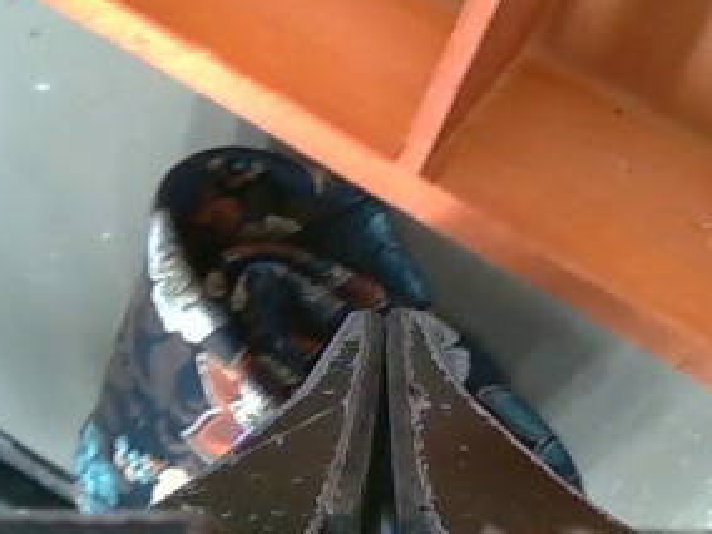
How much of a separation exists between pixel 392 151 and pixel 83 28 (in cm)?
10.8

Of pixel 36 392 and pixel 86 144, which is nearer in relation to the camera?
pixel 86 144

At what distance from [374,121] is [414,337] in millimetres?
31

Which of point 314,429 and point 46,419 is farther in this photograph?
point 46,419

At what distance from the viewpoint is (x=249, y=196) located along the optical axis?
0.664ft

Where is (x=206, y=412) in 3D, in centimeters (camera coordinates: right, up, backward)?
(-2.6, -2.5, -17.6)

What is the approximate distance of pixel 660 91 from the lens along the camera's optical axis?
15.6 centimetres

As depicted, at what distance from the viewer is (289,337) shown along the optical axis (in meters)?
0.192

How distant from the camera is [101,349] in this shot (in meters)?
0.276

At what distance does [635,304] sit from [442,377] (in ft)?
0.098

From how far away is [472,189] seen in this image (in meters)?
0.132

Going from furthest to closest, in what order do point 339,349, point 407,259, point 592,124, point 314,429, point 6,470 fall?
1. point 6,470
2. point 407,259
3. point 592,124
4. point 339,349
5. point 314,429

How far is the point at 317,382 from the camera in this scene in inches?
4.43

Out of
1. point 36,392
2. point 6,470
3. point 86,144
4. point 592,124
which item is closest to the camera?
point 592,124

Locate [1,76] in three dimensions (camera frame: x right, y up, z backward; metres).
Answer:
(-0.083, 0.045, -0.233)

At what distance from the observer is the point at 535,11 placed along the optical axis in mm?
147

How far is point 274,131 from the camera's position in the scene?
0.452ft

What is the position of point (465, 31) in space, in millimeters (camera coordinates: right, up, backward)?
(13, 28, -115)

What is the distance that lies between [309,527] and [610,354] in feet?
0.433

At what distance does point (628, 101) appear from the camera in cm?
15.8
